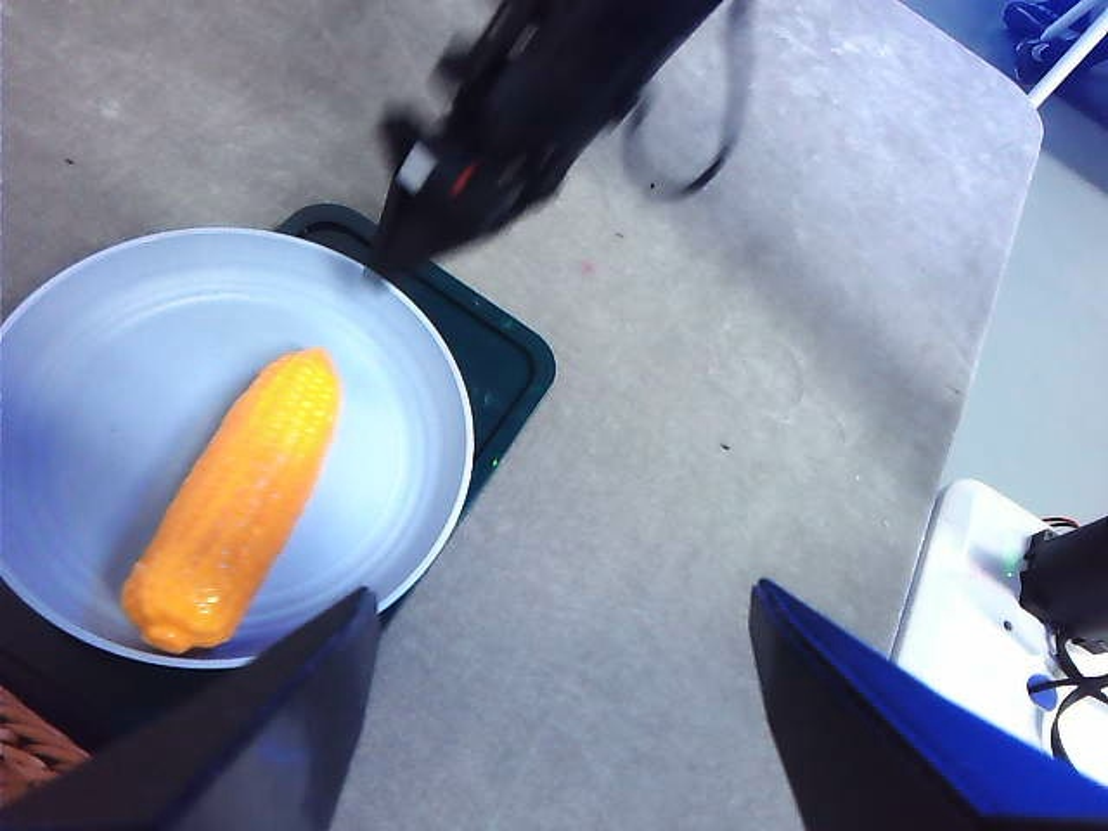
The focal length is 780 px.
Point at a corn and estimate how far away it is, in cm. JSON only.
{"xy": [225, 528], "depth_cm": 30.2}
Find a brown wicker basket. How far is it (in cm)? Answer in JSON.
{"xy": [37, 752], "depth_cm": 24.3}
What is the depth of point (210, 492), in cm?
30.7
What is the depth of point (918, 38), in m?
0.711
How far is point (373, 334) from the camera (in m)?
0.398
